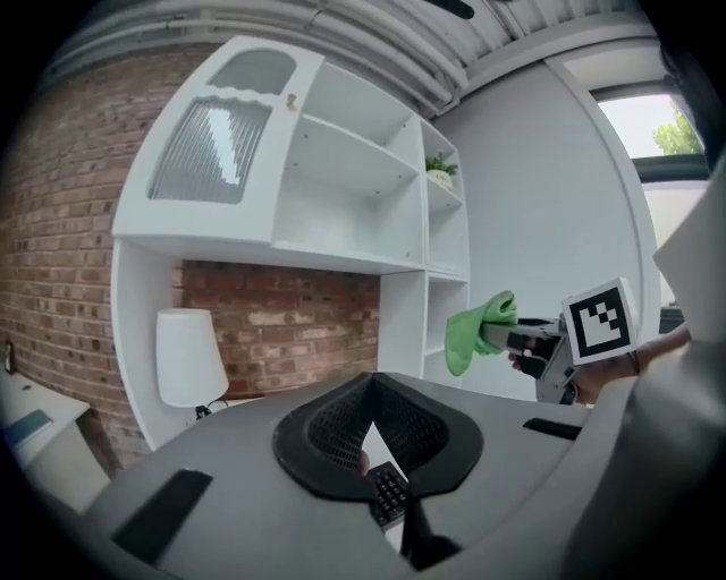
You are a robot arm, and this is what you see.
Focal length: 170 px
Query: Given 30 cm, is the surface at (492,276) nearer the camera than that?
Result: no
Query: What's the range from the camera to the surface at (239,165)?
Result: The camera is 22 cm from the surface at (239,165).
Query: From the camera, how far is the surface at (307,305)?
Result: The surface at (307,305) sits about 62 cm away.
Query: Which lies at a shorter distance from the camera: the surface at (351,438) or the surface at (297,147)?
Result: The surface at (351,438) is closer to the camera.
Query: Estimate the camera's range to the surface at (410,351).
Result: Roughly 54 cm.
